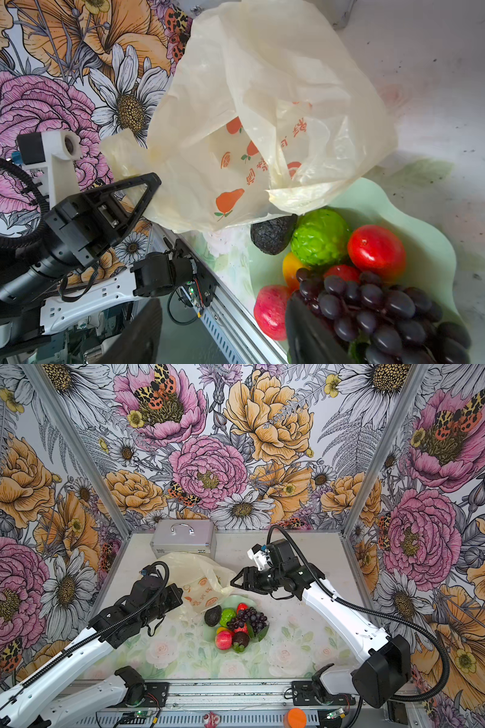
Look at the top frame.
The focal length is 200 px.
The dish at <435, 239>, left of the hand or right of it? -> right
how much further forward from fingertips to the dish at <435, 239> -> 7.8 cm
